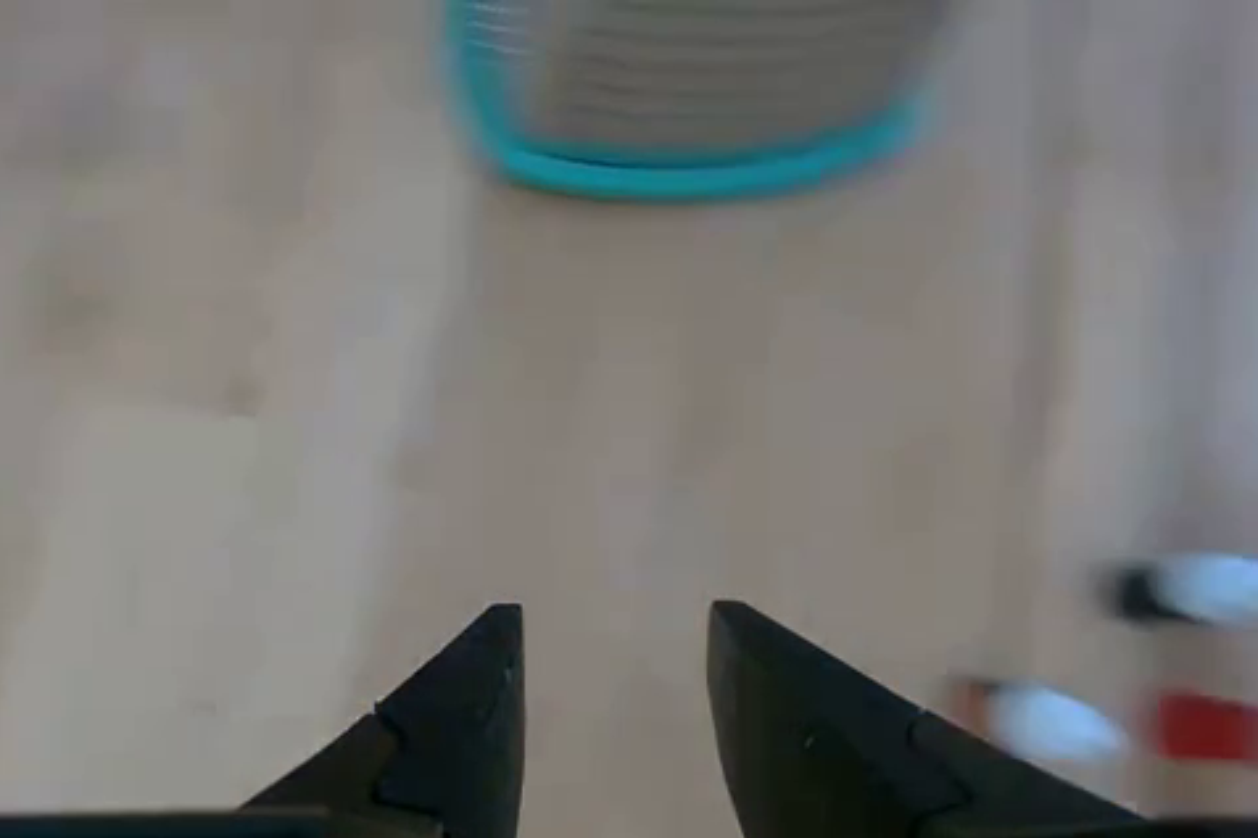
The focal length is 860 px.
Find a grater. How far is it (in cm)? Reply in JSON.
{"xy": [658, 101], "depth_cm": 23.8}
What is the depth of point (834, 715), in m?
0.073
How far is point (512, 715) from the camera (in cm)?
8.6
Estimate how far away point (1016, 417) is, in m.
0.269
